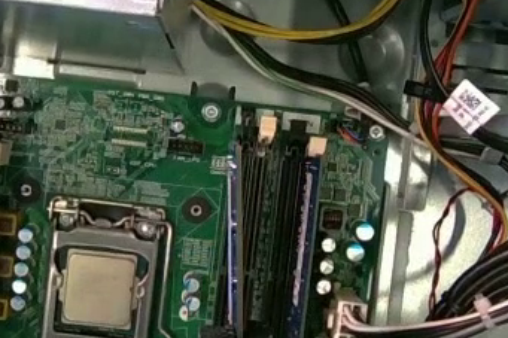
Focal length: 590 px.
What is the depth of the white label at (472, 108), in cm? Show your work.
Physical size ~ 1.3 cm
Endpoints: (454, 91), (485, 121)
Apparent size = sqrt((485 - 454)**2 + (121 - 91)**2) = 43 px
Distance from the camera = focal length * physical size / apparent size = 590 * 1.3 / 43 = 17.8 cm
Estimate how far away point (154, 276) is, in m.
0.25
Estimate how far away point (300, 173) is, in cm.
24.9
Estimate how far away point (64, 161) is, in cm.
25.8
